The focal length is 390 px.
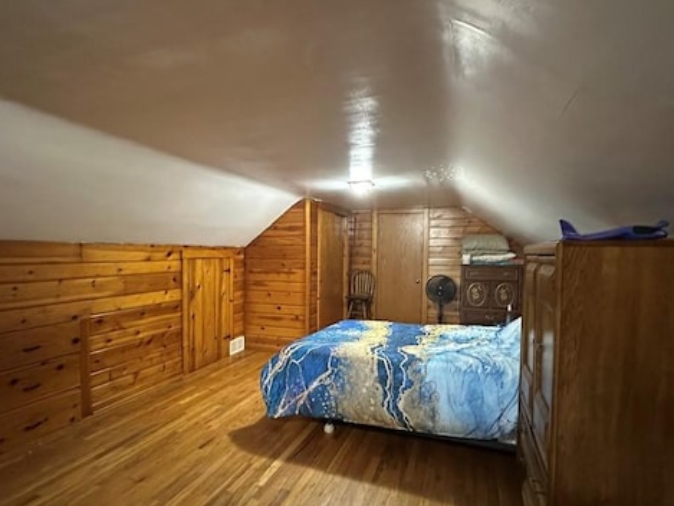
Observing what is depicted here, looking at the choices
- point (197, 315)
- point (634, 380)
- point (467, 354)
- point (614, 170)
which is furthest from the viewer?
point (197, 315)

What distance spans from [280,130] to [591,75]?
4.83 ft

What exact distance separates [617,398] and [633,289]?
0.39 m

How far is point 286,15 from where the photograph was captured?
114cm

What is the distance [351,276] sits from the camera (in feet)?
20.5

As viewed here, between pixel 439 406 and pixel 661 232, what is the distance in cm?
161

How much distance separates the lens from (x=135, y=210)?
303 centimetres

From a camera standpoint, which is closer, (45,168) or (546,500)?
(546,500)

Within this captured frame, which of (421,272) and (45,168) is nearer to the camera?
(45,168)

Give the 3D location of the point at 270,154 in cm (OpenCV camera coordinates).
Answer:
(-46, -67, 268)

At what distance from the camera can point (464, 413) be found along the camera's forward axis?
8.29ft

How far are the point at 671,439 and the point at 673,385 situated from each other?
19 cm

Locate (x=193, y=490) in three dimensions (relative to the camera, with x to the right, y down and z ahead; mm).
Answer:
(-844, 1391, 2165)

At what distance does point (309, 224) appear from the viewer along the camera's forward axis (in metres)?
5.02

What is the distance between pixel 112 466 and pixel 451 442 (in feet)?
7.65

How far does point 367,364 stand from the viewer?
9.05ft

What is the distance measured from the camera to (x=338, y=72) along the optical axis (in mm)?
1517

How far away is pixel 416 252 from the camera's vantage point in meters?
5.94

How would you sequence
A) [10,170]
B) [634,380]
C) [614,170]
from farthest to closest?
[10,170] → [614,170] → [634,380]

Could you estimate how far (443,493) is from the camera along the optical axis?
224cm

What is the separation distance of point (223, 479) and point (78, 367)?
5.47 feet

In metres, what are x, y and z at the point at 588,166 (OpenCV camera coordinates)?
(1.08, -0.37, 1.78)

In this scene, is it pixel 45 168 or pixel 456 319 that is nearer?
pixel 45 168
